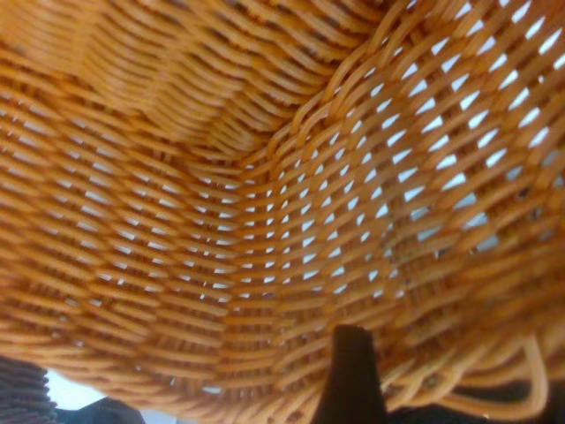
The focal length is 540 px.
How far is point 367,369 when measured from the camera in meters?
0.102

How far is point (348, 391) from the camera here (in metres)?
0.095

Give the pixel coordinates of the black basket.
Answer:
(18,388)

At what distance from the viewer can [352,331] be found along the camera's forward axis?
4.64 inches
